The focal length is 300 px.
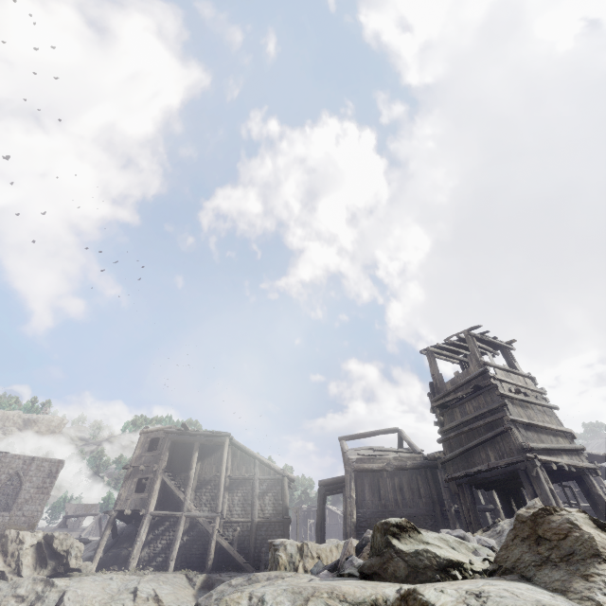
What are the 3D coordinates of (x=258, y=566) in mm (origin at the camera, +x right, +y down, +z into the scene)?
(-3122, 18304, 21031)

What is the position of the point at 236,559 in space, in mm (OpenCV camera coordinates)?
(-4375, 16787, 19859)

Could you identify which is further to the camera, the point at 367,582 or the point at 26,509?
the point at 26,509

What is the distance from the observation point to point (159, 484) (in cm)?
2205

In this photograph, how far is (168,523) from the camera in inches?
878

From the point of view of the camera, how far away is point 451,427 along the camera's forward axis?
1334cm

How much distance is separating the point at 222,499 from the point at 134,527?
22.4 ft

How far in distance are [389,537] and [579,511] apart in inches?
86.8

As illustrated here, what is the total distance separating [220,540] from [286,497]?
19.1 ft

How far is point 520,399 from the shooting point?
12.2 meters

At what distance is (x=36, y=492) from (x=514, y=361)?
3837 centimetres

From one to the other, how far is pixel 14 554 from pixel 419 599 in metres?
23.0

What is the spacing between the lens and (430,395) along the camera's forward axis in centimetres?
1504

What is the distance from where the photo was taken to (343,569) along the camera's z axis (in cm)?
579

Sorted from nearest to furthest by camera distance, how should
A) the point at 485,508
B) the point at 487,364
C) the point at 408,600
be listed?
the point at 408,600
the point at 487,364
the point at 485,508

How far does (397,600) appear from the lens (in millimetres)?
2357

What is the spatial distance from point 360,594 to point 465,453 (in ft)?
39.2

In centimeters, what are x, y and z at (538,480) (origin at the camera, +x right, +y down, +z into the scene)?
(776, 585, 999)

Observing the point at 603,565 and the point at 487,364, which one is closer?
the point at 603,565

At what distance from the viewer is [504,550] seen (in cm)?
316

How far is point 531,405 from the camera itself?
12.6m

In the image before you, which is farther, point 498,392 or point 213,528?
point 213,528

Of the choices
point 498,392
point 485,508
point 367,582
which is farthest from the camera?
point 485,508
